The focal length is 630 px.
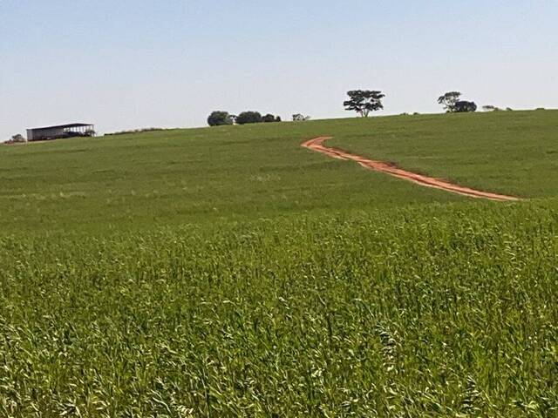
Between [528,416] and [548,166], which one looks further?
[548,166]

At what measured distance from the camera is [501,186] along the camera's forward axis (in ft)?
96.9

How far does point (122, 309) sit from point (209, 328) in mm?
2164

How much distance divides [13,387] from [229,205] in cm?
2217

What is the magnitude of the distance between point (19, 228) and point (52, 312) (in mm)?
17767

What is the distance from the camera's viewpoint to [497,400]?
5.26 meters

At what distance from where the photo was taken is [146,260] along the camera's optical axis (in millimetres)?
13609

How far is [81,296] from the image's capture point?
1066cm

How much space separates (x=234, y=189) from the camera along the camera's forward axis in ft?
112

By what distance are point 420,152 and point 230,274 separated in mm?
37129

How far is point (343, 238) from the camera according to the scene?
14430 millimetres

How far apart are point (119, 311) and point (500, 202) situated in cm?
1587

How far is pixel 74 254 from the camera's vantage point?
1570 centimetres

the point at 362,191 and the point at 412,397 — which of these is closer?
the point at 412,397

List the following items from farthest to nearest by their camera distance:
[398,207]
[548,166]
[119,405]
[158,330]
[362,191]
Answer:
[548,166] → [362,191] → [398,207] → [158,330] → [119,405]

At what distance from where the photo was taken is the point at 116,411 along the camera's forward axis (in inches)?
231

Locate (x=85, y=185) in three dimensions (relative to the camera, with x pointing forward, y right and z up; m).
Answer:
(39.28, -12.13, 1.45)

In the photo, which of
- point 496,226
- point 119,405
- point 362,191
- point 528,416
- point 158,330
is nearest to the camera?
point 528,416

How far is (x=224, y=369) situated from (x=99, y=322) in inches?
132

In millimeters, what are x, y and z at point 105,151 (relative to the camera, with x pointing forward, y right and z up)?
(61031, -16902, 5549)

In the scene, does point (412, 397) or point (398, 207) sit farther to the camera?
point (398, 207)

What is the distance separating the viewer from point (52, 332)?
841cm

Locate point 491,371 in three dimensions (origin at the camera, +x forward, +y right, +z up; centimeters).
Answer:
(583, 197, -151)
